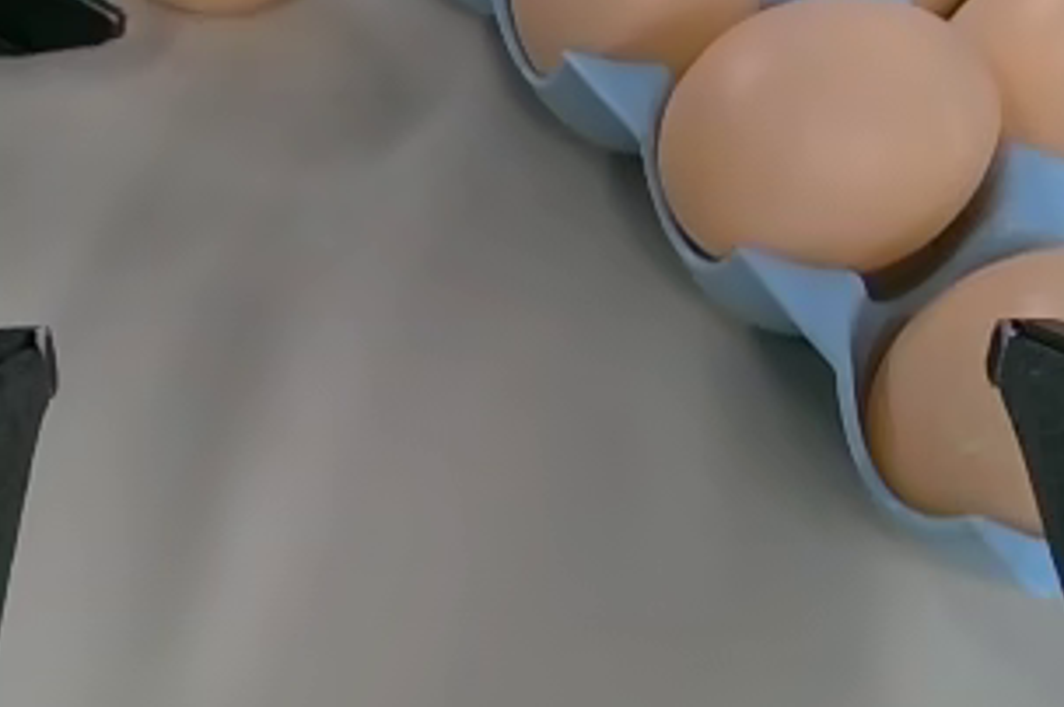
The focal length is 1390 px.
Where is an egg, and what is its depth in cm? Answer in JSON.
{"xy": [834, 131], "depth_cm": 18.8}
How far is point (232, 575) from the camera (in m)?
0.189
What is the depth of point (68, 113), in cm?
26.0
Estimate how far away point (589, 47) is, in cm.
21.9
